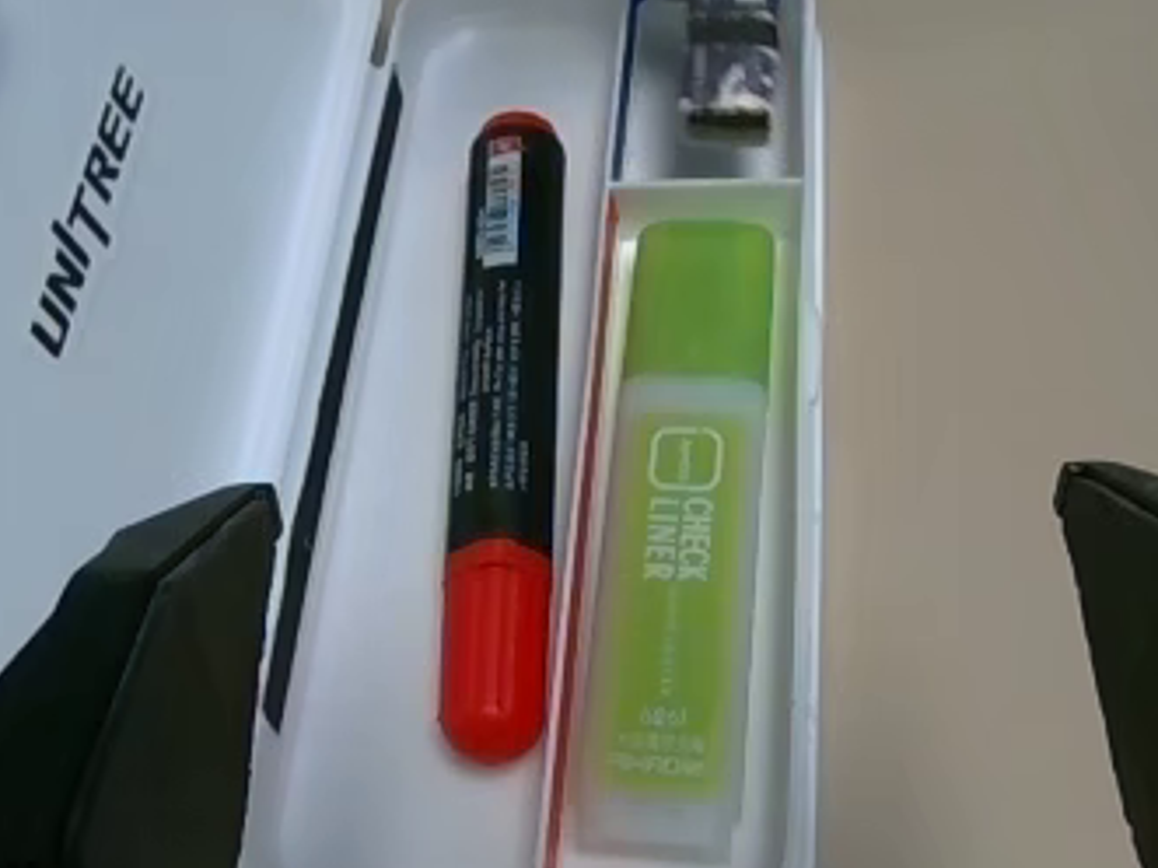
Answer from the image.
[request] If this photo were rotated 90 degrees counterclockwise, would the lid end up nearer the bottom or top?
[reply] bottom
[request] If this photo were printed on thin paper, held up to a light and viewed from the back, on which side would the lid be: right or left?
[reply] right
